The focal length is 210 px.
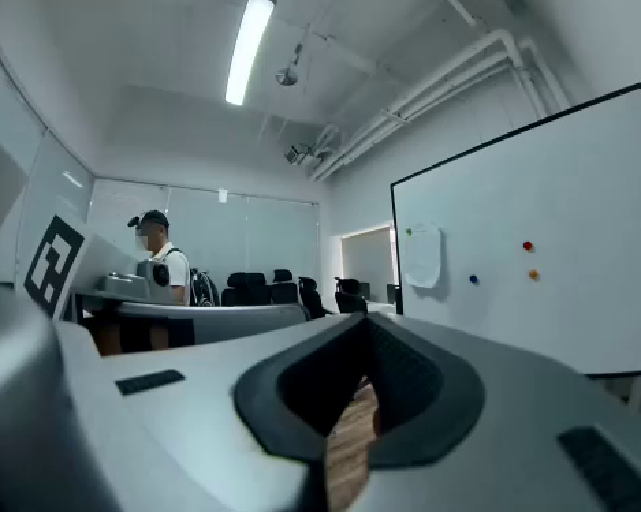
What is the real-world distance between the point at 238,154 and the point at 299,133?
121.5 cm

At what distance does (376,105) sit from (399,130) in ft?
2.244

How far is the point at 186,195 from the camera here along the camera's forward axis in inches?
109.60

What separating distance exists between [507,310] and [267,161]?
3.626m

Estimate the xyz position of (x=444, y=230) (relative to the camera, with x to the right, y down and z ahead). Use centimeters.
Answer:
(53.1, -9.8, 77.8)

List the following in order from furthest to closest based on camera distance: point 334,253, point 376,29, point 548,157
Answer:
point 334,253, point 376,29, point 548,157

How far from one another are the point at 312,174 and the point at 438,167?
3.021 m

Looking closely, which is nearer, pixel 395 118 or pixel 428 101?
pixel 428 101

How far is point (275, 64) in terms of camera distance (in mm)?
1917

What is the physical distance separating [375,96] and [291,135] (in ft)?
5.680

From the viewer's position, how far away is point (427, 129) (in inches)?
70.23

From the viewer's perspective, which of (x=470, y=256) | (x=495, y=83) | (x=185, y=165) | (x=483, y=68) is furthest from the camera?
(x=185, y=165)

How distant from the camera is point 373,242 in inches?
114.50

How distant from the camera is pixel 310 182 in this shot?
362.5 cm

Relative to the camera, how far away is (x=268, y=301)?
3.013 metres

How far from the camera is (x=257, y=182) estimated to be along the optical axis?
3222mm

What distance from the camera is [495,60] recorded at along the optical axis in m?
0.787

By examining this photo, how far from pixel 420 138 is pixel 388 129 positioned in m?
0.386

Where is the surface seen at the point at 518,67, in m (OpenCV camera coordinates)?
(1.476, -1.416, 0.700)

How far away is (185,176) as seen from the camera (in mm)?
2764

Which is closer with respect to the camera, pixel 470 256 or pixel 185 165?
pixel 470 256

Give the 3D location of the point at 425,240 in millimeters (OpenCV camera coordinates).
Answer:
(475, -58, 859)

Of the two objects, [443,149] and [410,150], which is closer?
[443,149]
